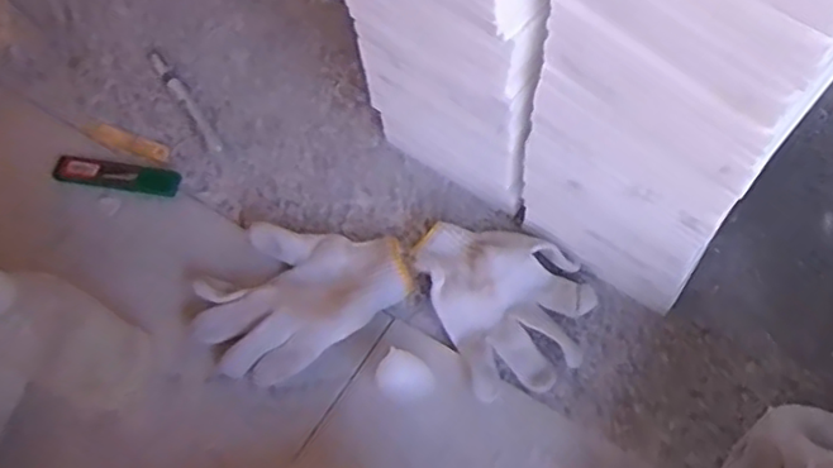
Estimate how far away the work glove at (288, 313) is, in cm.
63.9
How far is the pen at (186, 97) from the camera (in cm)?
75.7
